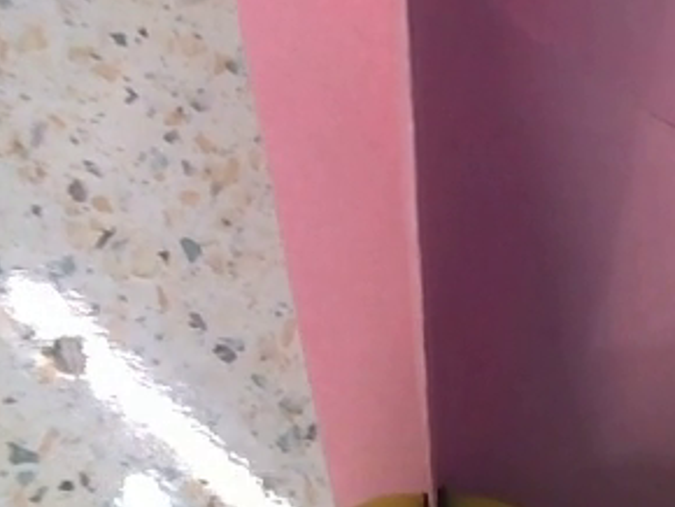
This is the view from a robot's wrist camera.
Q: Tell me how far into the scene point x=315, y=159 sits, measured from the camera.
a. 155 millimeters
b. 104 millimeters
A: b
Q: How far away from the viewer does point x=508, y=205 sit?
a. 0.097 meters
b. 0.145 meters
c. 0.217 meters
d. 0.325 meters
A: a
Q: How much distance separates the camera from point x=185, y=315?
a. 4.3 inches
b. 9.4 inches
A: a
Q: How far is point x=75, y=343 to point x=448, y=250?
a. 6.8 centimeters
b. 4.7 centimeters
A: b
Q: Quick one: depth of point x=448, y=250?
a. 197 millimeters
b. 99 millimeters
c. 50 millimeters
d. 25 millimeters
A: b
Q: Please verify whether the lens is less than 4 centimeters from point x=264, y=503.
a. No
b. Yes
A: a
